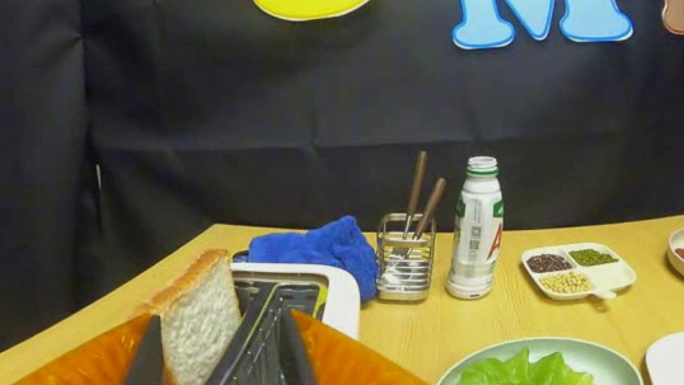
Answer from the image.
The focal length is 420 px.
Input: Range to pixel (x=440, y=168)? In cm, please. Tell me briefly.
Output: 72.1 centimeters or so.
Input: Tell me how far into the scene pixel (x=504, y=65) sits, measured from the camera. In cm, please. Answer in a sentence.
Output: I'd say 65.3 centimeters.
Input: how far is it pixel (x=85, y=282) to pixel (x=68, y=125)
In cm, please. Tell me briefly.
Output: Straight line: 47.2 centimeters.
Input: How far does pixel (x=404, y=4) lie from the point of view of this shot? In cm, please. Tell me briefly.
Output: Estimated at 66.5 centimeters.
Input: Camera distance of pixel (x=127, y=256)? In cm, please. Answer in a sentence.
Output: Pixel (x=127, y=256) sits about 93.4 centimeters away.
